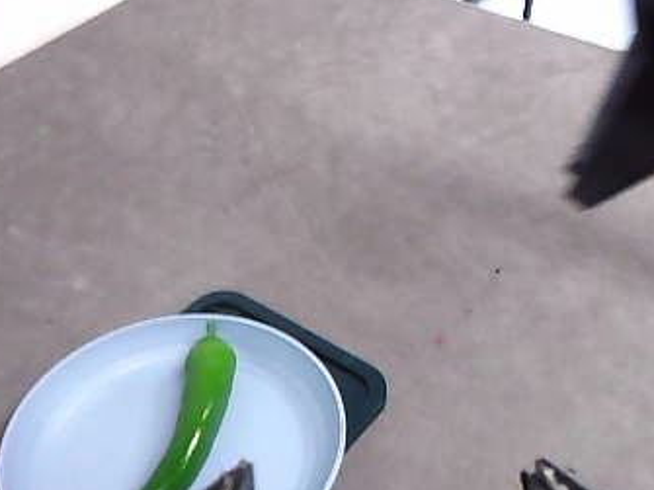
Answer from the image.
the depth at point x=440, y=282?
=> The depth is 66.8 centimetres.
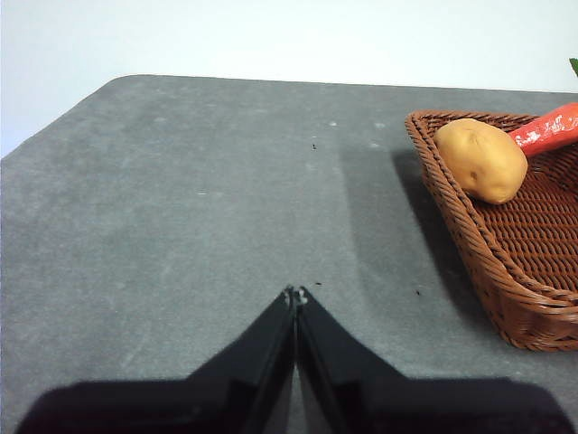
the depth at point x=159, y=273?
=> The depth is 30.2 centimetres.
